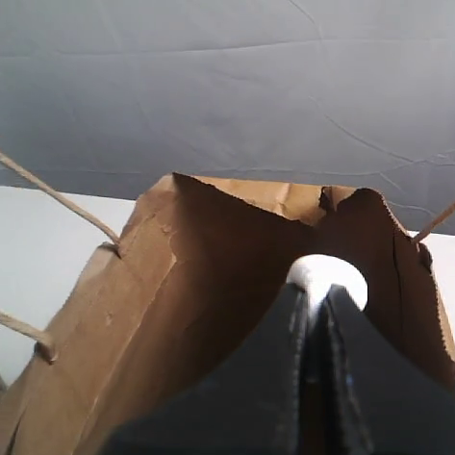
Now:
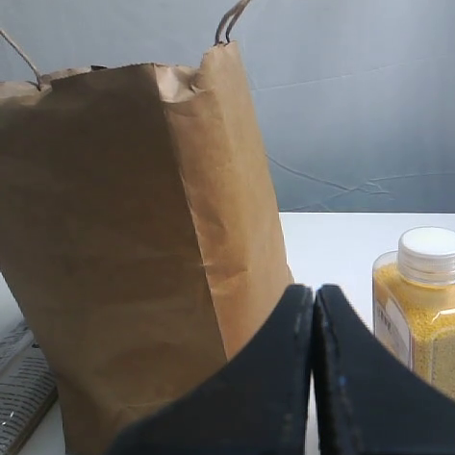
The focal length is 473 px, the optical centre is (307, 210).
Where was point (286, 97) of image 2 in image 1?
[353, 56]
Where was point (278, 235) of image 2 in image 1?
hidden
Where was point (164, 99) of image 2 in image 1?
out of view
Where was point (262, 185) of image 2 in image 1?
hidden
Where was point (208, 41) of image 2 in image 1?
out of view
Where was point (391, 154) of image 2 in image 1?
out of view
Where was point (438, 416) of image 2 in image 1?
on the gripper
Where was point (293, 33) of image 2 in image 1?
out of view
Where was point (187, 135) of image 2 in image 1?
out of view
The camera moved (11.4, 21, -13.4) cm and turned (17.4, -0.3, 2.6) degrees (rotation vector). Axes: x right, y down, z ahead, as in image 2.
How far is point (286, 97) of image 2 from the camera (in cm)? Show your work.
Match in image 1: (353, 56)
Lens distortion: small
Without the rotation = (353, 56) rotated by (-17.4, 0.3, -2.6) degrees = (350, 203)
Parallax in y = 203 - 97 = 106 px
Pixels from centre = 203 - 210 = -7 px
Depth = (focal length × move down - pixels from centre × move ahead) / parallax = (473 × 21 - (-7) × (-13.4)) / 106 = (9933 - 93.8) / 106 = 9839.2 / 106 = 92.8 cm
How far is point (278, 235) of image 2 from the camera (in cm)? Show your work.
Match in image 1: hidden, so can't triangulate
Depth ≈ 40.5 cm
